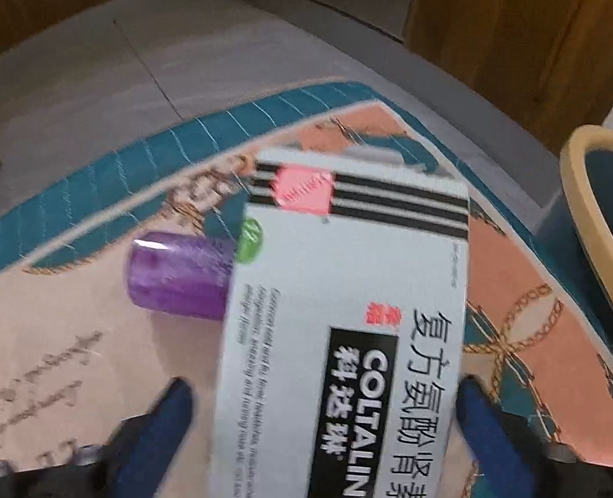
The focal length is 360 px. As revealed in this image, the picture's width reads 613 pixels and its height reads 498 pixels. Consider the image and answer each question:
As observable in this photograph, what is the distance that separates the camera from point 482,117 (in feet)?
1.790

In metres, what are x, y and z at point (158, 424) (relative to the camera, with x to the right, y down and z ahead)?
(-0.040, 0.045, 0.080)

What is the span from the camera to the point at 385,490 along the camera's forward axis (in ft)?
0.273

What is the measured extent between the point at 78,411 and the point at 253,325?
93mm

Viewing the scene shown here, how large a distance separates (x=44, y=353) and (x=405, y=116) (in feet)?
0.803

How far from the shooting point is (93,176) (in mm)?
182

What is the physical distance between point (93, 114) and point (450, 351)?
0.803 meters

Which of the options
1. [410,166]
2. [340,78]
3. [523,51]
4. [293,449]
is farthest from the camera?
[340,78]

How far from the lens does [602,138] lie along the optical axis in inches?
8.14

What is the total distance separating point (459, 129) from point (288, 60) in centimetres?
41.8

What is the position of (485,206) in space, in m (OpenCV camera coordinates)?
(0.096, -0.025, 0.175)

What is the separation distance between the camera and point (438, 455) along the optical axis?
8.6cm

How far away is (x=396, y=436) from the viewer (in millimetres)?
87

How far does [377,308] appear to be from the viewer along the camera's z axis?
0.096m

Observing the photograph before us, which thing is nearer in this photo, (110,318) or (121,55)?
(110,318)

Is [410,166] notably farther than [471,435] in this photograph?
Yes

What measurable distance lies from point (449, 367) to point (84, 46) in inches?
53.29

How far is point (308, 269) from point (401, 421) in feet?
0.166

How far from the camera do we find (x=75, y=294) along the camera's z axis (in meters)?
0.141

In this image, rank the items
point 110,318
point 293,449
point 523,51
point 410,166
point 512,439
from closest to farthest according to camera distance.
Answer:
point 512,439 → point 293,449 → point 110,318 → point 410,166 → point 523,51

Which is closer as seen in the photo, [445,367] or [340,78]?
[445,367]

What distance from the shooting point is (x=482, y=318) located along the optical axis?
14.0cm

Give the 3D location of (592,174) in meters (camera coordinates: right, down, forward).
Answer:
(0.235, -0.070, 0.220)
